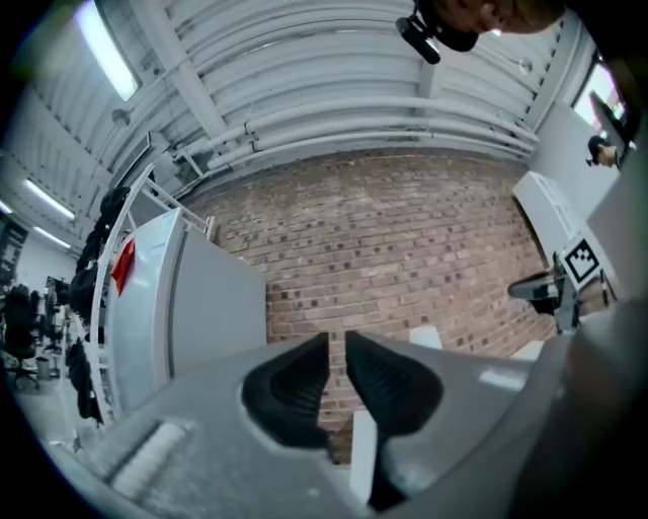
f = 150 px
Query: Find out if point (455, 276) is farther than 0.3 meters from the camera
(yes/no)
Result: Yes
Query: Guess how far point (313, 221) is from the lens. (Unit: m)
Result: 0.944
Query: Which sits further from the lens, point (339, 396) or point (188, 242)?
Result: point (339, 396)
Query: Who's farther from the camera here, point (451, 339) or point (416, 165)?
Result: point (416, 165)
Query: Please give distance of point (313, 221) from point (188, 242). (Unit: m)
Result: 0.697
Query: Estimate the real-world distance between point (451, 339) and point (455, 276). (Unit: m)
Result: 0.343
